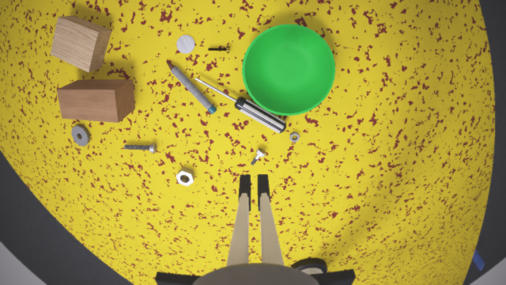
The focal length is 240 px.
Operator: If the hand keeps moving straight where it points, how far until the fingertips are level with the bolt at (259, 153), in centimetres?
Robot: About 15.2 cm
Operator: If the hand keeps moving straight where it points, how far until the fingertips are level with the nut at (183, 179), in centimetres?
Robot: About 16.3 cm
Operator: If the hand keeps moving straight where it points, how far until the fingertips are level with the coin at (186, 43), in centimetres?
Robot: About 16.3 cm
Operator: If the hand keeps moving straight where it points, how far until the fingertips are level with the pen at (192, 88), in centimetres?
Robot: About 15.6 cm
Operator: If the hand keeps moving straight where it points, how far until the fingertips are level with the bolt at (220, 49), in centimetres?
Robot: About 15.8 cm
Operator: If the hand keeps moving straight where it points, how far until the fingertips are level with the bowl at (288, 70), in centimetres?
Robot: About 15.9 cm
